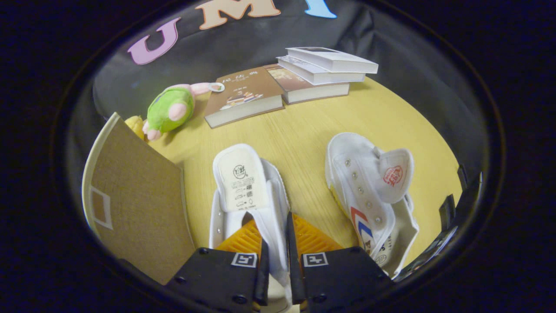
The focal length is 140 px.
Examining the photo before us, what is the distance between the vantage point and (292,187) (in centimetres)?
19.2

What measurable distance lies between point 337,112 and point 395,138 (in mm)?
136

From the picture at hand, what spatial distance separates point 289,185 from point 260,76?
354 mm

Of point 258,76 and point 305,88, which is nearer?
point 305,88

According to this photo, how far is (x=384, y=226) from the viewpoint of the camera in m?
0.086

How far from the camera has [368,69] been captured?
0.235 metres

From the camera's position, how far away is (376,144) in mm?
213

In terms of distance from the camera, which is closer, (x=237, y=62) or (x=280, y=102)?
(x=280, y=102)

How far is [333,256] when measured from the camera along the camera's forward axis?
0.197 ft

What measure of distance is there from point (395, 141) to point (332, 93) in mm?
188

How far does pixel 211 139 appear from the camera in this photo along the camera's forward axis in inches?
10.12

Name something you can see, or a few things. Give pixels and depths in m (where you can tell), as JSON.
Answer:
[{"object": "white shoe", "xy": [247, 182]}, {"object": "yellow table", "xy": [304, 130], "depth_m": 0.243}, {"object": "green plush toy", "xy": [167, 108], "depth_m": 0.212}]

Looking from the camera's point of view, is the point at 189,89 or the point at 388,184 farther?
the point at 189,89

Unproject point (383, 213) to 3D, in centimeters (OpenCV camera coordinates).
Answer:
(8.8, 5.1, 9.2)

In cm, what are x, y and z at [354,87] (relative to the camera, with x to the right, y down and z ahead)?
(21.0, -24.4, 31.4)

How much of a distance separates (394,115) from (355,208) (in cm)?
29.6

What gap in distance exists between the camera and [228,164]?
134mm

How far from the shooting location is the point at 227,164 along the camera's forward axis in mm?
134
